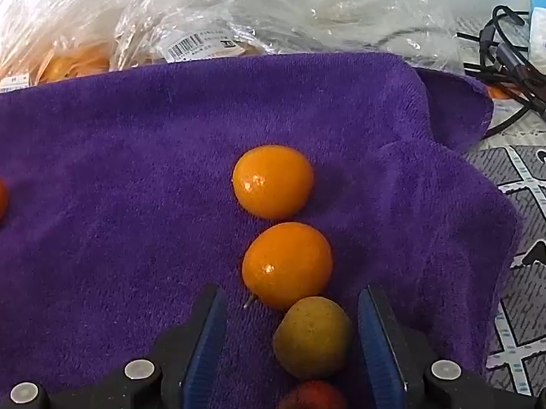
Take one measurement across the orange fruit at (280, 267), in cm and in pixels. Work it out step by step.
Real size ~ 3.3 cm
Opposite edges: (245, 284), (328, 245)
Size in the image = sqrt((328 - 245)**2 + (284 - 245)**2) = 92 px
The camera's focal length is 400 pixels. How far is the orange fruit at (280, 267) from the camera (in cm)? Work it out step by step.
Depth = focal length * real size / size in the image = 400 * 3.3 / 92 = 14.3 cm
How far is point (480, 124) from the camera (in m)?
0.20
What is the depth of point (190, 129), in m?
0.23
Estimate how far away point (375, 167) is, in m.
0.18
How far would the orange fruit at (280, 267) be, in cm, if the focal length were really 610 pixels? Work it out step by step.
Depth = focal length * real size / size in the image = 610 * 3.3 / 92 = 21.9 cm
